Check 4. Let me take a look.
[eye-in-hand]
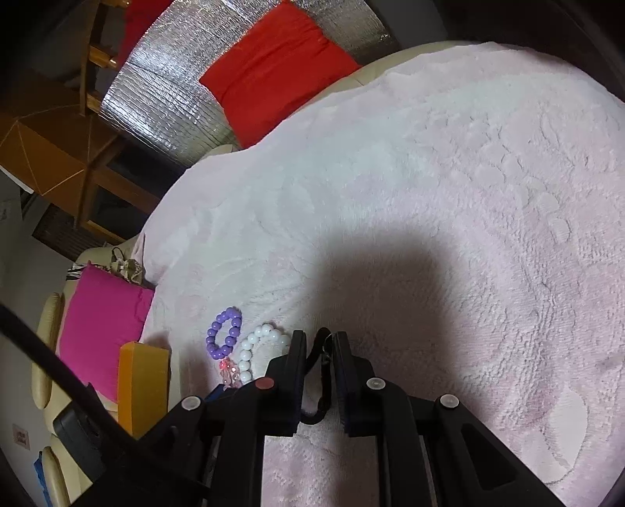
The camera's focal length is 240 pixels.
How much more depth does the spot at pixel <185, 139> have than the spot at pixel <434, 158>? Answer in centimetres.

61.3 cm

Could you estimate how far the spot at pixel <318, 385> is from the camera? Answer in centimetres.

14.2 cm

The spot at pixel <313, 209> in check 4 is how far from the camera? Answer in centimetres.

21.6 cm

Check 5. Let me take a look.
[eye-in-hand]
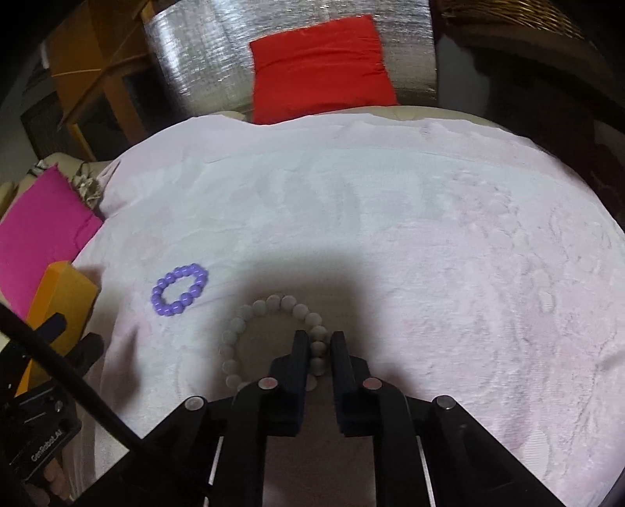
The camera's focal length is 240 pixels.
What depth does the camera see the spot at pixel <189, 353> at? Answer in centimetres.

14.1 cm

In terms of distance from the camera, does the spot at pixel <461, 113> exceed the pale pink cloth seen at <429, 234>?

yes

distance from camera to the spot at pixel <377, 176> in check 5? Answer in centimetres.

21.6 cm

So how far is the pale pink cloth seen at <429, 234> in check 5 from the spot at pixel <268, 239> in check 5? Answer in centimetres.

12.6 cm

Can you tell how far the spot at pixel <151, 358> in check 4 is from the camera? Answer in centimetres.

28.4 cm

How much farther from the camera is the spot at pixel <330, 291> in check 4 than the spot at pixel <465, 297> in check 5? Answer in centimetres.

3.7 cm

